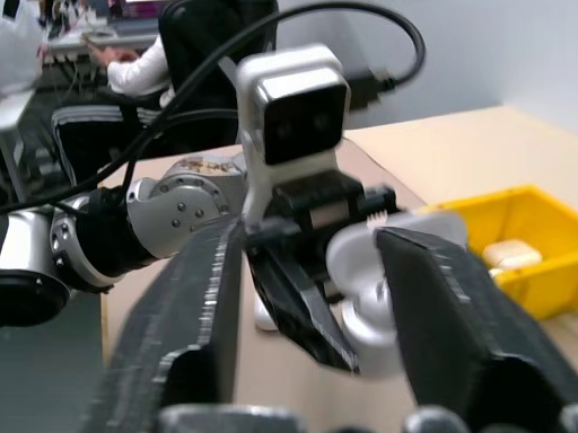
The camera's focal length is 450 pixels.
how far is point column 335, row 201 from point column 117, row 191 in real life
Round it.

~16 cm

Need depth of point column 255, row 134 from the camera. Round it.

Roughly 20 cm.

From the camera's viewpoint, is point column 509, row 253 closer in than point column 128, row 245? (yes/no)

No.

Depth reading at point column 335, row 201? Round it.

Around 20 cm.

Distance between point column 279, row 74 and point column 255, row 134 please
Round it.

Somewhere around 3 cm.

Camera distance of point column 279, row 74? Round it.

I'd estimate 19 cm.

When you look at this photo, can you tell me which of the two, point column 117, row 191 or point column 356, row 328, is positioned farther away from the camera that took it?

Point column 117, row 191, it's more distant.

